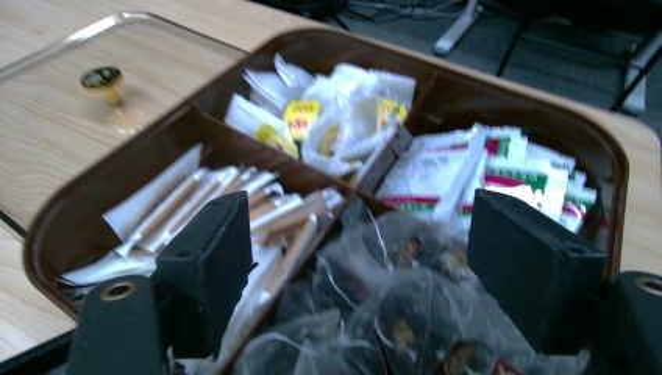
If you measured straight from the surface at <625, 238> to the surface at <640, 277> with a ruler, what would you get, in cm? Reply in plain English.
Straight line: 22.4cm.
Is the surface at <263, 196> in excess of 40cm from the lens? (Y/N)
N
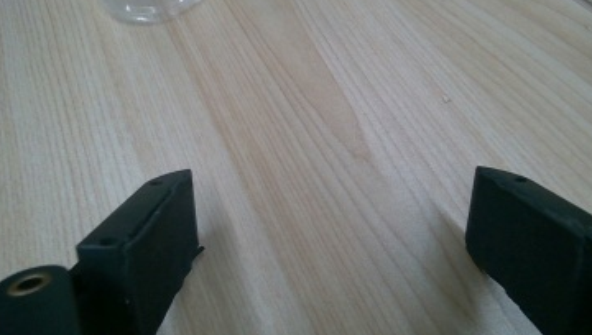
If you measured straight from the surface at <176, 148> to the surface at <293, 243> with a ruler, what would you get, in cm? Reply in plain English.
Straight line: 5.0cm.
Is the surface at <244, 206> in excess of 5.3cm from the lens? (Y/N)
Y
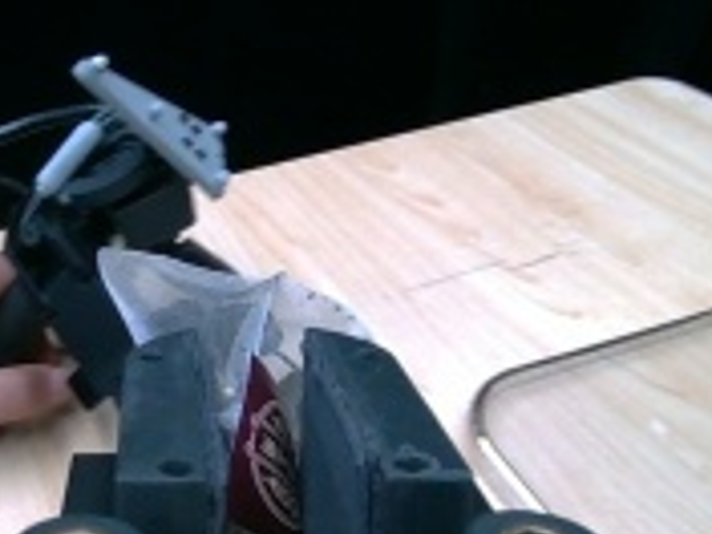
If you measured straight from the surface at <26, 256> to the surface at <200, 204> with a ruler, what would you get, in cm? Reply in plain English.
Straight line: 20.5cm.
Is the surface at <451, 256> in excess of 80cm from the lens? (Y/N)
N
